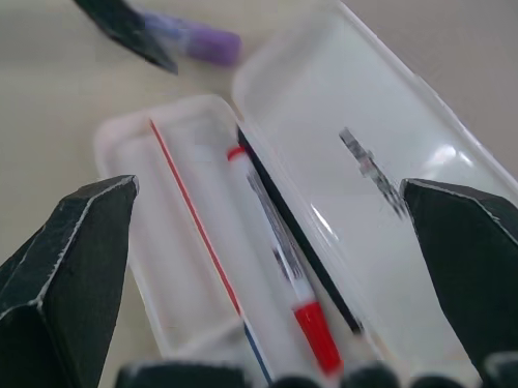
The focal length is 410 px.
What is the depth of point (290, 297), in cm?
20.6
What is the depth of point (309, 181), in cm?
23.3
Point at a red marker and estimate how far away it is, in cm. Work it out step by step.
Location: (308, 310)
Edge pixels: (235, 148), (334, 371)
Size in pixels = √((334 - 235)² + (371 - 148)²) = 244 px
Physical size ≈ 12.7 cm
Distance from the camera = focal length × physical size / size in pixels = 410 × 12.7 / 244 = 21.3 cm
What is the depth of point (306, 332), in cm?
19.5
